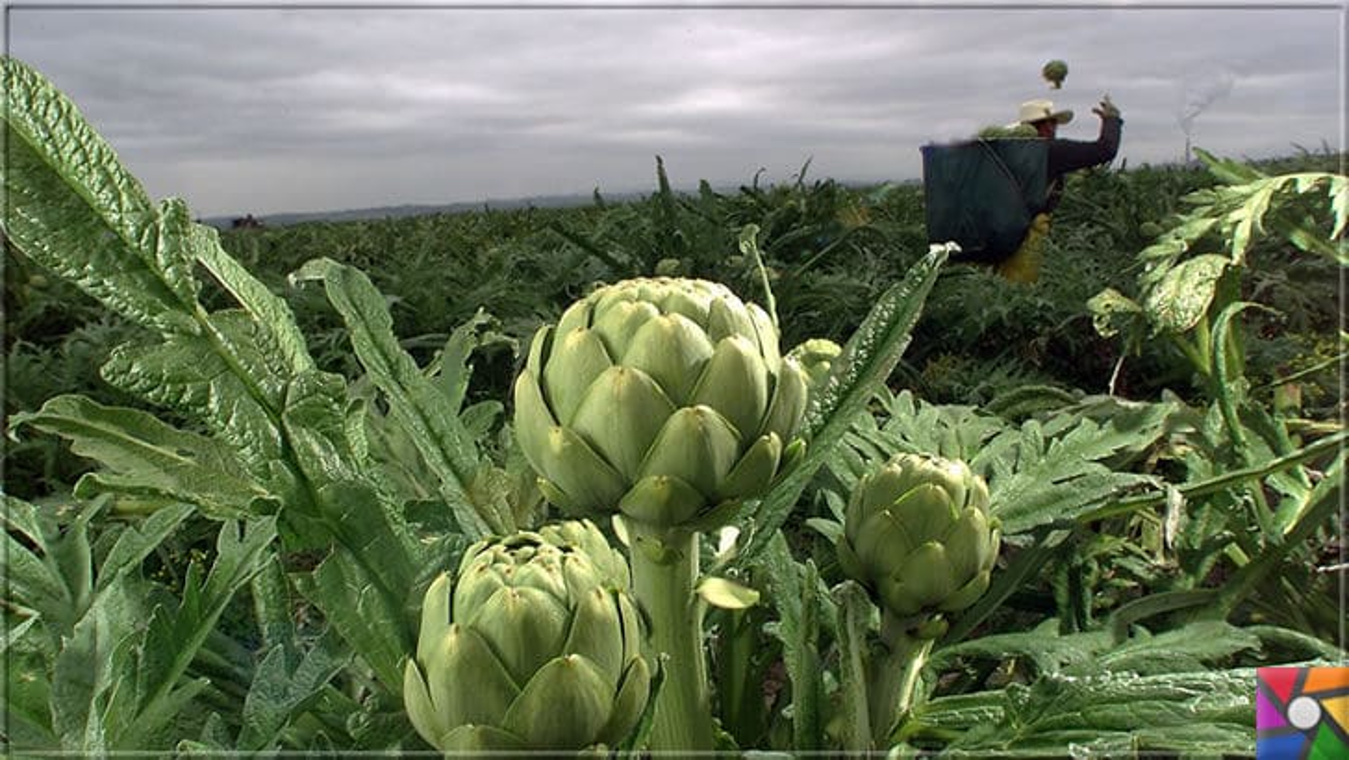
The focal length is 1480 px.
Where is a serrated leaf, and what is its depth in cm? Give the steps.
Location: (849, 388)
Edge pixels: (742, 558), (938, 247)
Size in pixels = √((938 - 742)² + (558 - 247)²) = 368 px
Real size ≈ 15.7 cm
Distance from the camera = focal length × real size / size in pixels = 1480 × 15.7 / 368 = 63.1 cm
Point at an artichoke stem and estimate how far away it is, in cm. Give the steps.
Location: (673, 634)
Edge pixels: (658, 527), (688, 751)
Size in pixels = √((688 - 658)² + (751 - 527)²) = 226 px
Real size ≈ 9.2 cm
Distance from the camera = focal length × real size / size in pixels = 1480 × 9.2 / 226 = 60.2 cm
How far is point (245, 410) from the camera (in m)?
0.614
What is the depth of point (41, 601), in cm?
67.7
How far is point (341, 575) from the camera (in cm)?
56.5
